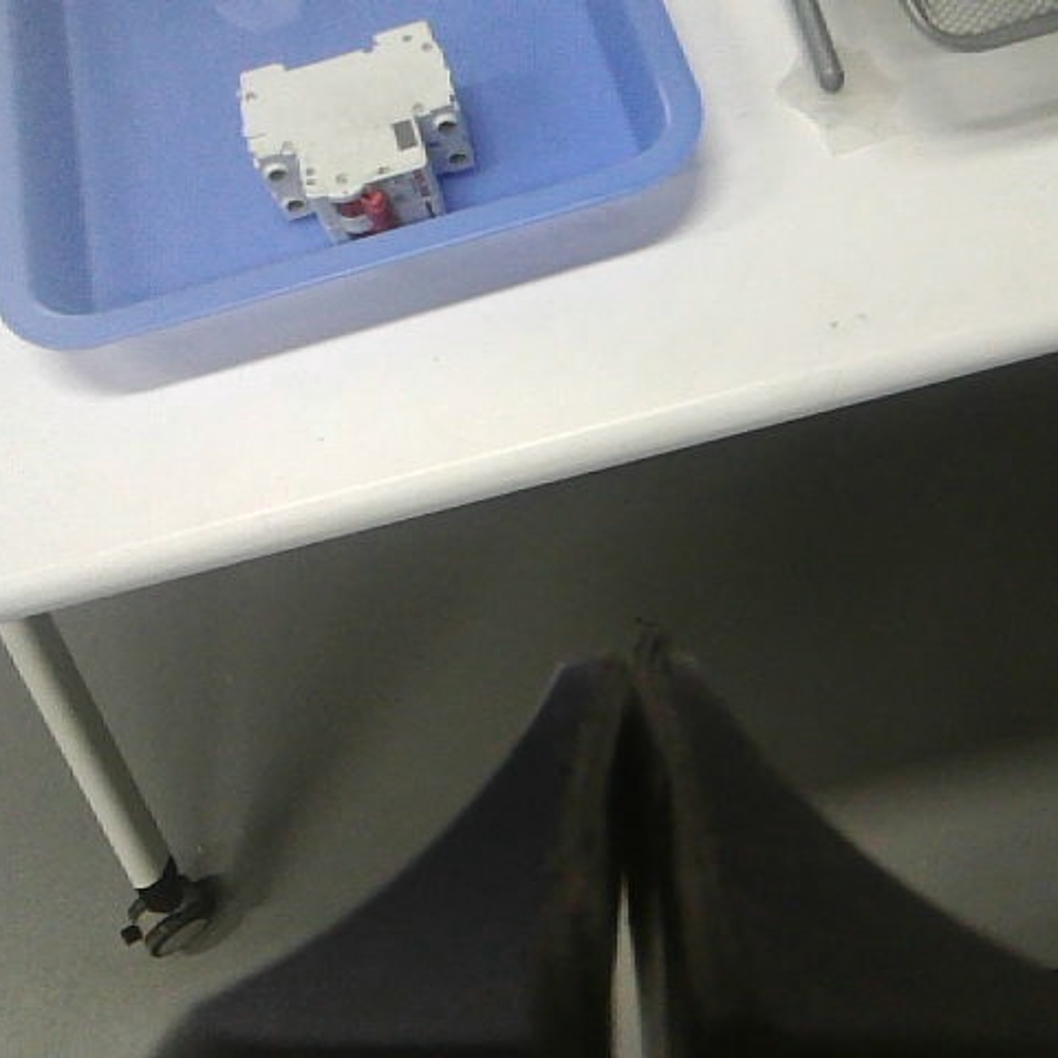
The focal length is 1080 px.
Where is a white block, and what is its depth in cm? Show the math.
Pixel: (349, 144)
Edges: (258, 169), (459, 109)
Apparent size = sqrt((459 - 258)^2 + (169 - 109)^2) = 210 px
Actual size: about 7.4 cm
Distance = focal length * actual size / apparent size = 1080 * 7.4 / 210 = 38.1 cm
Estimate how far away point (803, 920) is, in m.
0.070
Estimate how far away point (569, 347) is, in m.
0.387
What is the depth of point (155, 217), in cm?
42.2
